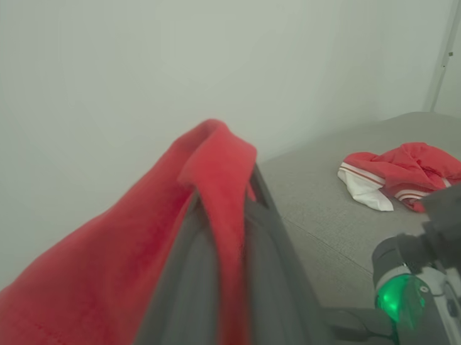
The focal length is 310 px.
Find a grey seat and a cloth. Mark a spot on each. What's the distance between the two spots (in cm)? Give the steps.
Grey seat: at (338, 228), depth ≈ 50.3 cm
Cloth: at (416, 168), depth ≈ 51.2 cm
Gap in the image plane ≈ 16.6 cm
Depth gap = 51.2 - 50.3 = 0.9 cm
Straight-line distance = sqrt(gap in the image plane^2 + depth gap^2) = sqrt(16.6^2 + 0.9^2) = 16.6 cm
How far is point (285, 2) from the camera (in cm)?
77.9
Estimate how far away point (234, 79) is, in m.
0.764
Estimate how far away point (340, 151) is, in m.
0.782
